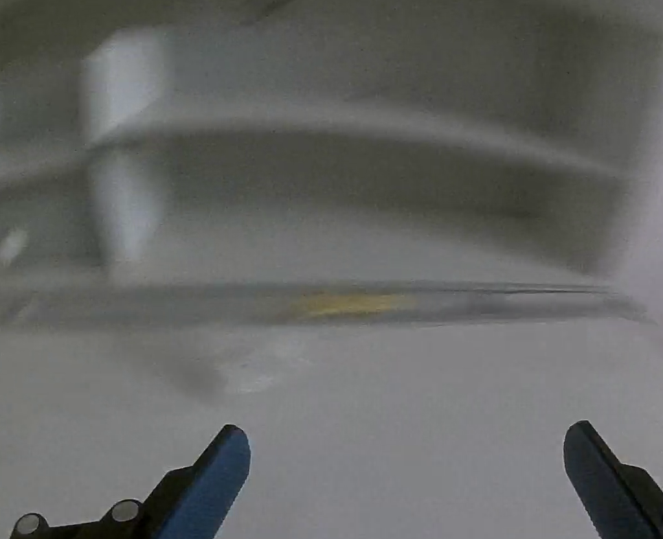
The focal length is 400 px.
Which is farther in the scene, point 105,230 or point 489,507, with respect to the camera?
point 105,230

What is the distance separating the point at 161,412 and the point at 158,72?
1.147 ft

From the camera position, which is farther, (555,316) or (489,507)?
(555,316)

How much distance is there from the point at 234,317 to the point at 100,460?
0.532 feet

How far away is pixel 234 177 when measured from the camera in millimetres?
457

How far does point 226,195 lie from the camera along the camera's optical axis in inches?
18.43

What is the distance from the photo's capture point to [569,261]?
1.341 feet

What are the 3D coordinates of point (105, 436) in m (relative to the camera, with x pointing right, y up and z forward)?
(-0.168, -0.109, 0.236)

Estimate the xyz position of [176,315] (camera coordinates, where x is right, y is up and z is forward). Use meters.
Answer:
(-0.137, -0.035, 0.332)

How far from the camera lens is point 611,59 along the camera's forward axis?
1.053 feet

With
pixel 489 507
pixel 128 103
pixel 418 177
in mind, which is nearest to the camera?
pixel 489 507

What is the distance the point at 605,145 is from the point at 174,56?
1.557 ft

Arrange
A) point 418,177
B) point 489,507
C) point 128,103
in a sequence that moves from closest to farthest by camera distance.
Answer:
point 489,507, point 128,103, point 418,177

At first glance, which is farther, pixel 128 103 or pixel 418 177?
pixel 418 177

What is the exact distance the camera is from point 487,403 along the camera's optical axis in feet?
0.892

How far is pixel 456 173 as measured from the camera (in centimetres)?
47.1

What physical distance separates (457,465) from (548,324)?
192 mm

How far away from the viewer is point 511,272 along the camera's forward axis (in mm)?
407

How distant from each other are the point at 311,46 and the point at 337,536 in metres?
0.437

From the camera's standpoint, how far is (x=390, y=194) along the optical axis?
48.2 centimetres

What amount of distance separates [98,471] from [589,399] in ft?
1.279

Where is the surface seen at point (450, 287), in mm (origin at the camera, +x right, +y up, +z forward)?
(115, -16, 378)

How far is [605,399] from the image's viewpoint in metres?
0.273
